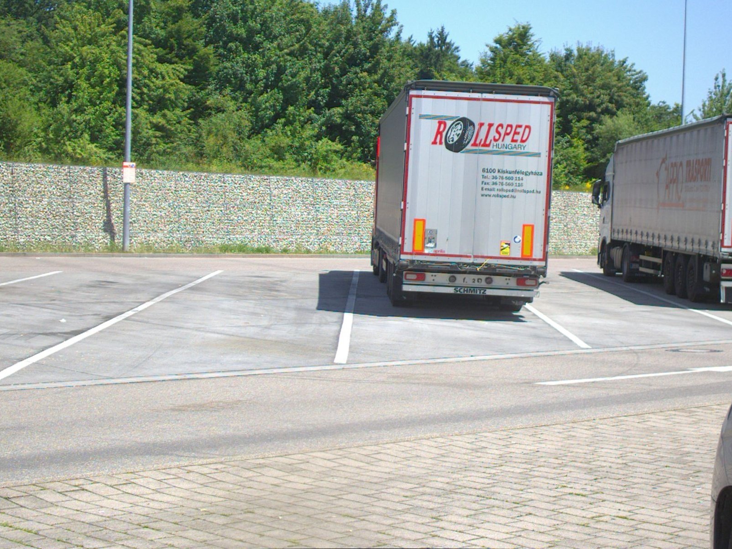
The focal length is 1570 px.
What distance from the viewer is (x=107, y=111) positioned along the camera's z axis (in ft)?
168

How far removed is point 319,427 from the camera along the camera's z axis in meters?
12.3

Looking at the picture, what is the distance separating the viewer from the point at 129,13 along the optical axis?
5352cm

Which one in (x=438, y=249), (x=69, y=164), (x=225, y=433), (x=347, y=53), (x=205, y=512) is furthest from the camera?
(x=347, y=53)

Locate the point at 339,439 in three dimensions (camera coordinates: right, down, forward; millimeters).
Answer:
(-198, 1207, 11535)

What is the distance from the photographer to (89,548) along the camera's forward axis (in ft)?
22.9

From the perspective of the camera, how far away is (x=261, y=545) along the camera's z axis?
7.17 meters

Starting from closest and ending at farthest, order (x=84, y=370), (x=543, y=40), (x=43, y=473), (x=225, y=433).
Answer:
(x=43, y=473) < (x=225, y=433) < (x=84, y=370) < (x=543, y=40)

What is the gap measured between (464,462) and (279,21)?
48.8m

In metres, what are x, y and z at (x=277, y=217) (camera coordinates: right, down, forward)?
(-3.00, -1.90, 52.91)

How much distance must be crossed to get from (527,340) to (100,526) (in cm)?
1632

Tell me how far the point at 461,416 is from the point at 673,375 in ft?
17.5

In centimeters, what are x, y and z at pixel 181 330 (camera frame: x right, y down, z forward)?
(-265, 79, 2253)

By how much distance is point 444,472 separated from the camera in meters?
9.25

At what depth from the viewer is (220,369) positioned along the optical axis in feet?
59.0

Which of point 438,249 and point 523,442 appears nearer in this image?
point 523,442

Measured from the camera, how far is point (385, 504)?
26.8 ft

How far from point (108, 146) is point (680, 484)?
139ft

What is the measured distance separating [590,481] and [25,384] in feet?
27.3

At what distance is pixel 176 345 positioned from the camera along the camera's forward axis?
20341mm

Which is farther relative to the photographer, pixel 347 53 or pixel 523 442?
pixel 347 53

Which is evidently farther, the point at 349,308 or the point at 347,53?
the point at 347,53

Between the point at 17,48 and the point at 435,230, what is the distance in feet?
96.8
